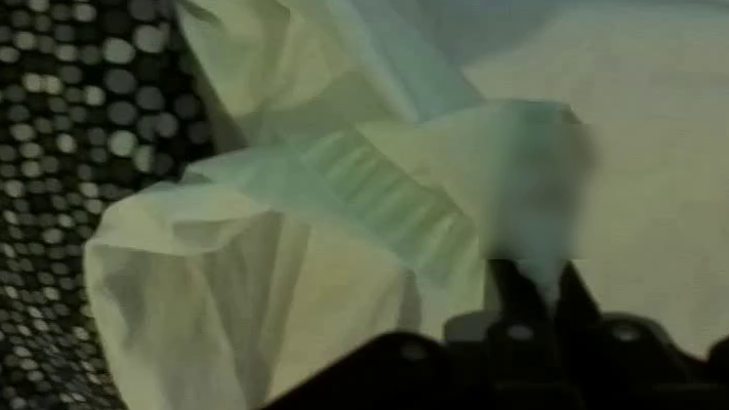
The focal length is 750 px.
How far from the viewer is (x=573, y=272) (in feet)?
0.502

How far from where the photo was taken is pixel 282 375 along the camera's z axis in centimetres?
44.4

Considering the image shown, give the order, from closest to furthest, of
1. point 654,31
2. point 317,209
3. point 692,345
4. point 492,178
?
1. point 492,178
2. point 317,209
3. point 654,31
4. point 692,345

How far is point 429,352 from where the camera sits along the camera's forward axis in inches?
4.77

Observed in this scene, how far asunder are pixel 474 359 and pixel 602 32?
270mm

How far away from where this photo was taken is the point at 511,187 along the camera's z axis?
151 millimetres

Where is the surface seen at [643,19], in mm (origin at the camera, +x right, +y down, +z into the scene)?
(130, -87, 350)

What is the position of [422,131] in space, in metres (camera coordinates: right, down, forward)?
(0.013, -0.016, 0.162)

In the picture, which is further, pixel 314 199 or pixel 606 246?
pixel 606 246

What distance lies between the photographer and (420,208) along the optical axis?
0.170 metres

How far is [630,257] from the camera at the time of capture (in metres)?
0.421

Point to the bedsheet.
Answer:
(329, 243)

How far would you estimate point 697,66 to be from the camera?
0.353 meters

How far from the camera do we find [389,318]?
1.429 ft

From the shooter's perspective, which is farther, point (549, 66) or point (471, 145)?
point (549, 66)

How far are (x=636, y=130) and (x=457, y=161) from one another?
0.248 m

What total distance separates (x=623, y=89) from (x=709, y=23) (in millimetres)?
47

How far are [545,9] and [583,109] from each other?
0.053m
